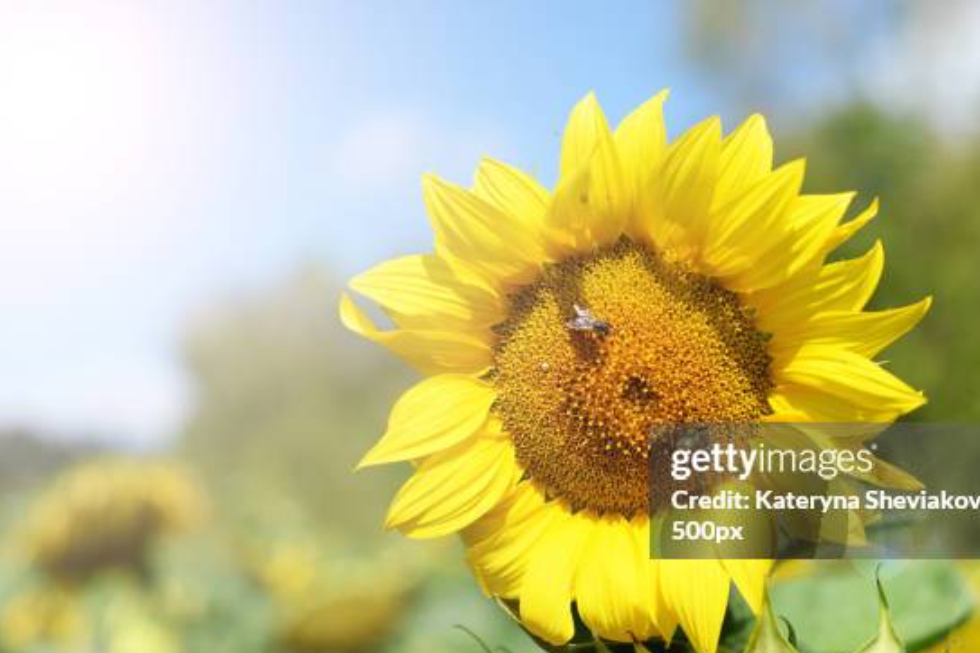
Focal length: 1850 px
Guess how far the sunflower center disc near (621, 372) is from the lens. In inches, please. No need to be exact. Just the number.
23
For this image, determine the depth of the yellow petal near (849, 331). In inches, please. No need to be exact. Just the number.
23
From this vantage point, how far off is the green leaf near (856, 614) in inches? No need to be exact. Just the number.
25
From the camera, how far is the sunflower near (618, 358) in inches? No need to be exact. Just the number.
23
Find the depth of point (719, 192). In inches, please. No need to be exact. Just the number.
23
